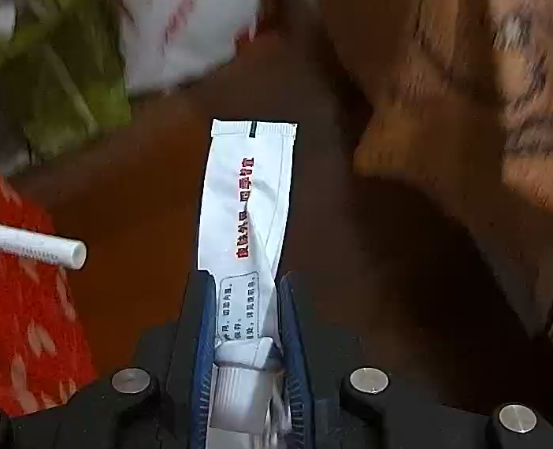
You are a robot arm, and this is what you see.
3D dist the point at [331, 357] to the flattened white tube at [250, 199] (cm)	6.4
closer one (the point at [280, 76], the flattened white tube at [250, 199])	flattened white tube at [250, 199]
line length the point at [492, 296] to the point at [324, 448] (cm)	63.9
